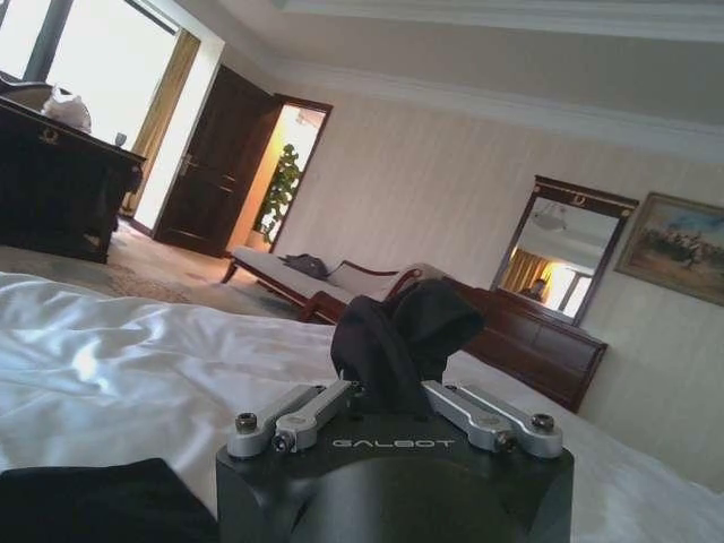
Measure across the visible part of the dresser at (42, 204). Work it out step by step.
True size ≈ 79.7 cm
Edge pixels: (25, 246), (74, 129)
Size in pixels = √((74 - 25)² + (246 - 129)²) = 127 px
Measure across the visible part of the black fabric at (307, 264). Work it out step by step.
True size ≈ 45.4 cm
Edge pixels: (286, 256), (328, 273)
Size in pixels = √((328 - 286)² + (273 - 256)²) = 45 px
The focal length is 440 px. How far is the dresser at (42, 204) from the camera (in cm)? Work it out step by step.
Distance = focal length · true size / size in pixels = 440 · 79.7 / 127 = 276.1 cm
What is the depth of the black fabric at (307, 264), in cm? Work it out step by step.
Distance = focal length · true size / size in pixels = 440 · 45.4 / 45 = 443.9 cm
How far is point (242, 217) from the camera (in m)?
5.505
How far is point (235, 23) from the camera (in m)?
4.642
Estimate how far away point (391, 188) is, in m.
4.250
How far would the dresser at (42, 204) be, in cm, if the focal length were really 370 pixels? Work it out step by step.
Distance = focal length · true size / size in pixels = 370 · 79.7 / 127 = 232.2 cm
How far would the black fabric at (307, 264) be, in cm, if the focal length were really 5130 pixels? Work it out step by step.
Distance = focal length · true size / size in pixels = 5130 · 45.4 / 45 = 5175.6 cm
